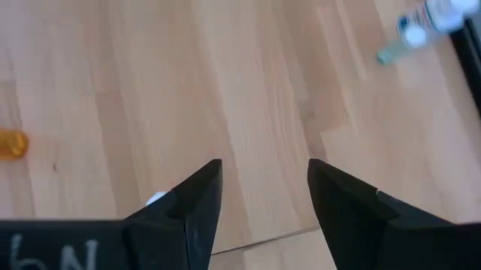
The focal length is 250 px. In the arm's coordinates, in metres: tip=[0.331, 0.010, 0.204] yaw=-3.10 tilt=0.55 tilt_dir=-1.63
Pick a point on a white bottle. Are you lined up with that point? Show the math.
White bottle: pixel (434, 19)
Going straight down, the gripper lands at: (241, 177)
Gap right in the picture ~ 0.241 m
Gap up in the picture ~ 0.194 m
Picture right, in the arm's axes = (cos(yaw), sin(yaw)) = (cos(-3.10), sin(-3.10)) = (-0.999, -0.042)
Picture up, in the arm's axes = (-sin(yaw), cos(yaw)) = (0.042, -0.999)
Move = gap right * picture right + gap up * picture up = 0.241 * (-0.999, -0.042) + 0.194 * (0.042, -0.999) = (-0.233, -0.204) m
Goal = tip + move = (0.331, 0.010) + (-0.233, -0.204) = (0.098, -0.194) m
Distance to move = sqrt((-0.233)**2 + (-0.204)**2) = 0.310 m
Lined up (within 0.02 m)? 0.310 >= 0.02, so no
